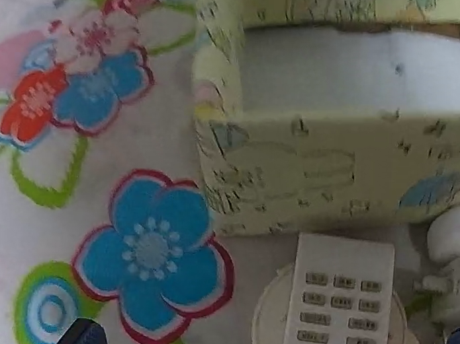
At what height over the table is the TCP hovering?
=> approximately 62mm
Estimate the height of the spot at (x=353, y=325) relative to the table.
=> approximately 30mm
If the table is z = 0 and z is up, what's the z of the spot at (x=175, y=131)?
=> approximately 0mm
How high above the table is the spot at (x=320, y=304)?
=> approximately 29mm
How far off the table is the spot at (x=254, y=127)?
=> approximately 95mm
